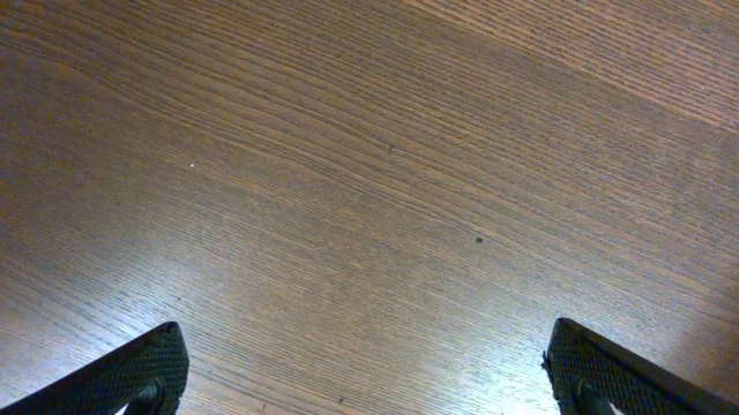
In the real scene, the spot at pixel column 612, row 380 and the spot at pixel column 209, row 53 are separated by 23.4cm, point to point.
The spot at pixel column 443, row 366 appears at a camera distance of 24.2cm.
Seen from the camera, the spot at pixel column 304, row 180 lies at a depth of 22.5cm.
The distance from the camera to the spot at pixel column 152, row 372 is 8.1cm.
